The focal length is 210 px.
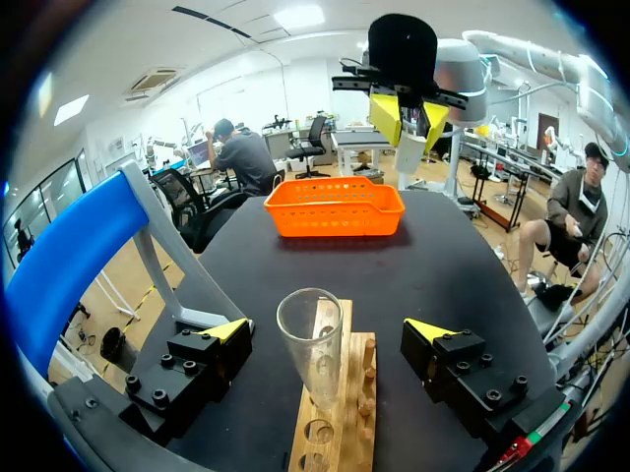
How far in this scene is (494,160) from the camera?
3098 mm

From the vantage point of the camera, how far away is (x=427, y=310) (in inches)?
11.09

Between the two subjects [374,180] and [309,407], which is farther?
[374,180]

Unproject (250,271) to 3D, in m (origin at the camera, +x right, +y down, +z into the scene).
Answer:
(-0.146, 0.051, 0.392)

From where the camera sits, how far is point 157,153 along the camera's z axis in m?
2.109

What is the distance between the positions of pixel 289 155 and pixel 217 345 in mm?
2884

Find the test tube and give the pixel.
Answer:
[310, 339]

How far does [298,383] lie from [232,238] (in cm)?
39.5

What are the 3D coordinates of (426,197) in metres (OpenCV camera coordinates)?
(0.323, -0.155, 0.594)

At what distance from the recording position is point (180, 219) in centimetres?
112.2

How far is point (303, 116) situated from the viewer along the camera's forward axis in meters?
4.286

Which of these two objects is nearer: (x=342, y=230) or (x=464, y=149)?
(x=342, y=230)

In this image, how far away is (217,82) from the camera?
361.2 cm

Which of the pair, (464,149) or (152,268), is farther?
(464,149)

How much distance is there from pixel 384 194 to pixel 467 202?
205.7 cm

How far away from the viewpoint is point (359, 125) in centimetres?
320.6

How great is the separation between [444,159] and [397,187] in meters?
2.260

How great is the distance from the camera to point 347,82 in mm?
156
